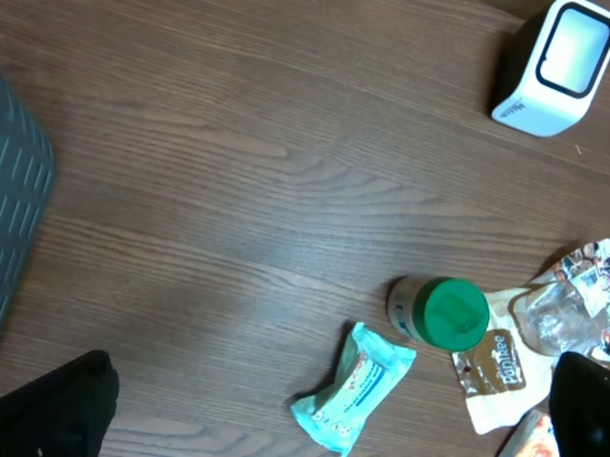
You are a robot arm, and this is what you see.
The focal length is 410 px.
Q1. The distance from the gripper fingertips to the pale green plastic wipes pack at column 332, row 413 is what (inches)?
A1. approx 12.7 in

